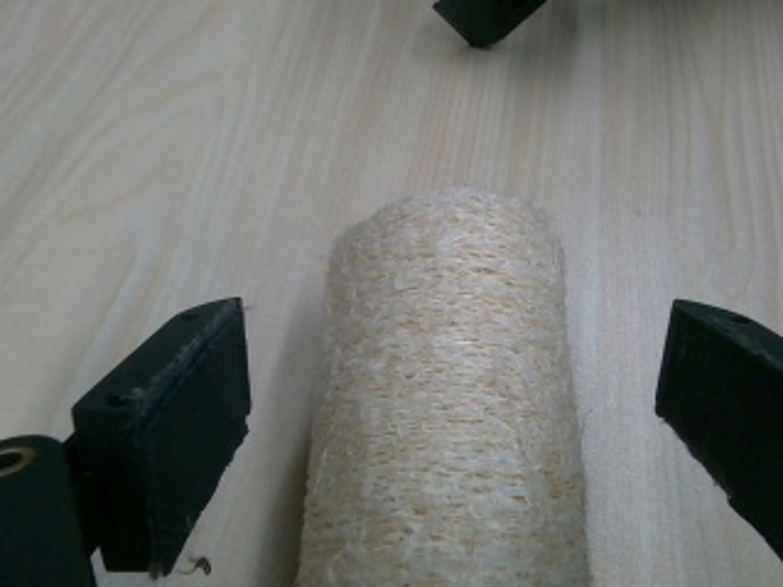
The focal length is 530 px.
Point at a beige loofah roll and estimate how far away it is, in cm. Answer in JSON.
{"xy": [445, 502], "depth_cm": 7.3}
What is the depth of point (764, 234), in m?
0.15
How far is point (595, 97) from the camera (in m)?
0.18
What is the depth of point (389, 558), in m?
0.07
